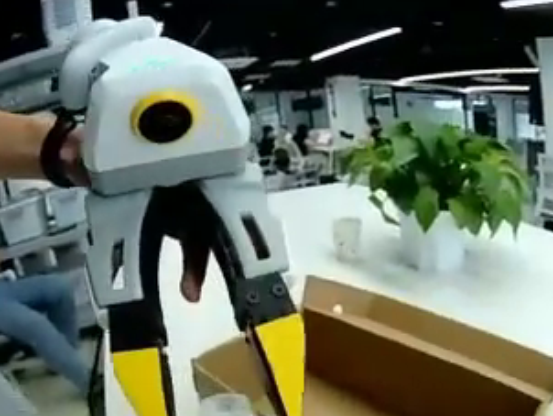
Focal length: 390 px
Pixel (235,343) is less than 150 millimeters from camera, true?
=> No.
What is the depth value of pixel (315,317)?
=> ~429 millimeters.
Give the depth of pixel (96,235) relative to the camera.
=> ~172 millimeters.
